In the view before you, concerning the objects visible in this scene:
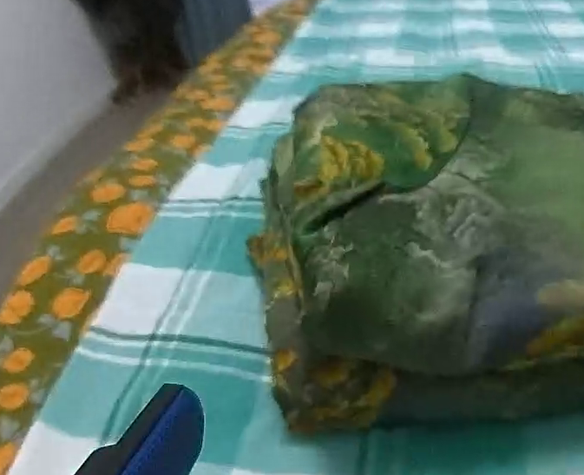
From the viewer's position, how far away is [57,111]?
2.370m

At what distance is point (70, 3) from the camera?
2.289 metres

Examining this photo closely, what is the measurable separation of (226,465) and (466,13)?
969 millimetres

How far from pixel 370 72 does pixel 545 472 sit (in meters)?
0.657

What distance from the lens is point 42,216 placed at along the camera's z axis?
2000 millimetres

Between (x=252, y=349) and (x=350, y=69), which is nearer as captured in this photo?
(x=252, y=349)

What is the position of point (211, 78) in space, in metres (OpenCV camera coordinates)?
(-0.165, -0.302, 1.007)

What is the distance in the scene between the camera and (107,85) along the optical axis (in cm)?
268.1

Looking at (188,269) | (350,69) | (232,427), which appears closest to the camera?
(232,427)

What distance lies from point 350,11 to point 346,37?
0.191 meters

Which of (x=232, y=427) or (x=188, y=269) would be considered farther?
(x=188, y=269)

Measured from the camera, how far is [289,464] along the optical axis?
0.982 ft

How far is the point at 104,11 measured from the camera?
2.347 metres

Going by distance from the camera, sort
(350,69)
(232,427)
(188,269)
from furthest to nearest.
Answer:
(350,69), (188,269), (232,427)

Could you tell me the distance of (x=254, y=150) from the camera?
25.53 inches

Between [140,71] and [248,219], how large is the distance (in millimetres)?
2467

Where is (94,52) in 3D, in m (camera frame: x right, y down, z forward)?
(-1.060, -0.923, 2.537)

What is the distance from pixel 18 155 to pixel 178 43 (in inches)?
40.57

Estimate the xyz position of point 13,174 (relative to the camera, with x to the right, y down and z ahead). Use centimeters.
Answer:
(-125.1, -26.8, 214.6)

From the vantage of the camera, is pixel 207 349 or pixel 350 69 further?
pixel 350 69

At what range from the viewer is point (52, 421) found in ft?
1.201

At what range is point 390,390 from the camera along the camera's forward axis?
0.280 m

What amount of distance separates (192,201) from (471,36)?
576 millimetres
